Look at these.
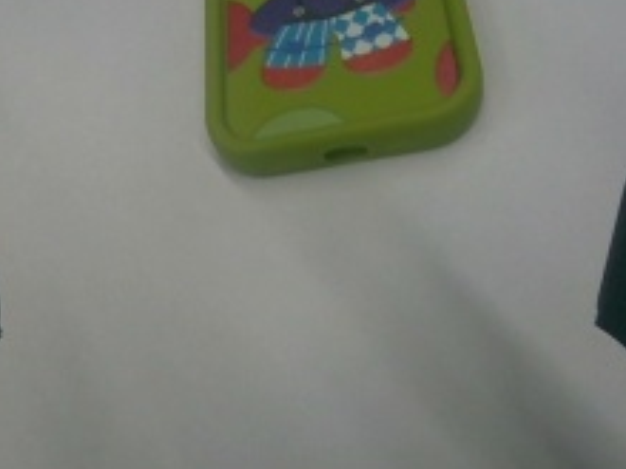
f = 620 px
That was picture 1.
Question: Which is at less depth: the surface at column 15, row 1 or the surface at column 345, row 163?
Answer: surface at column 345, row 163

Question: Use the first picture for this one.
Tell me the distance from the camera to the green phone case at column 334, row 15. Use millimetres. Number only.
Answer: 178

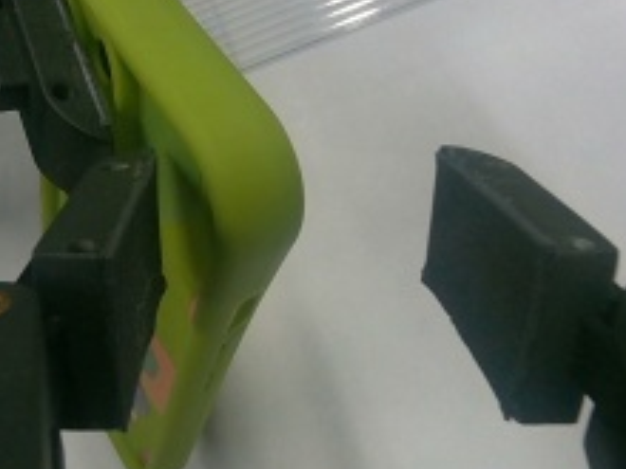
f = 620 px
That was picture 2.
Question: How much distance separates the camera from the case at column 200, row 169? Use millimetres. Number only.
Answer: 93

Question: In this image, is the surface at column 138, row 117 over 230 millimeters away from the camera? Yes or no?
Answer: no

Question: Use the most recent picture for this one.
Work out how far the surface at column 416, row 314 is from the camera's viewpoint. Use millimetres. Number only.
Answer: 243

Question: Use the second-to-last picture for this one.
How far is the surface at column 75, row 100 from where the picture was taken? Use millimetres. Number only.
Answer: 202

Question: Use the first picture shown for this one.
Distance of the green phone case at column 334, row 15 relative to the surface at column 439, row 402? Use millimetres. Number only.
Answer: 109

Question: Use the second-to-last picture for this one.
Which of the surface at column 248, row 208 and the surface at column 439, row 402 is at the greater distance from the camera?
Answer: surface at column 248, row 208

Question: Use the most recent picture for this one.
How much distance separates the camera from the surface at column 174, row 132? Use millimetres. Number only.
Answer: 97

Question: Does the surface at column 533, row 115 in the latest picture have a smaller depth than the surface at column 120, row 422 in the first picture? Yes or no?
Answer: no

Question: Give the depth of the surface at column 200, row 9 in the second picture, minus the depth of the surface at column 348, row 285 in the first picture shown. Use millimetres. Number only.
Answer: 220

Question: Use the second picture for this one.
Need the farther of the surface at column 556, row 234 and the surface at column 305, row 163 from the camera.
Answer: surface at column 305, row 163

